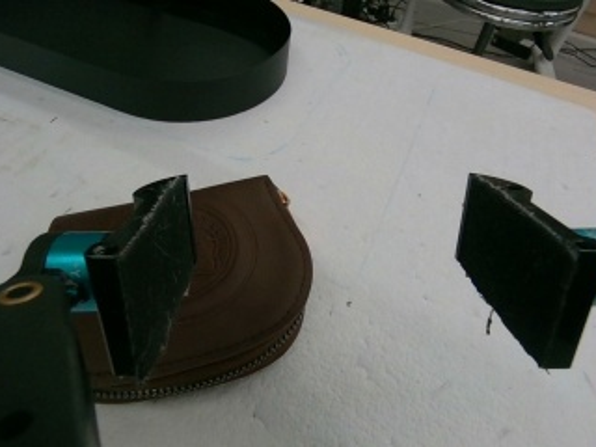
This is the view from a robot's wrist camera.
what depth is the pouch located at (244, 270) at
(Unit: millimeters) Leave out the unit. 156
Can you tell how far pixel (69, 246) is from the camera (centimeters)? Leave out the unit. 8.4
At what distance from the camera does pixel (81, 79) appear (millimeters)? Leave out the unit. 253
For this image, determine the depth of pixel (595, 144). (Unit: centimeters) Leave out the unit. 28.8
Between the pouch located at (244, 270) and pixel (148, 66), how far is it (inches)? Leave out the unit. 8.4
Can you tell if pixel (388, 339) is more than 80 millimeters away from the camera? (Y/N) Y.
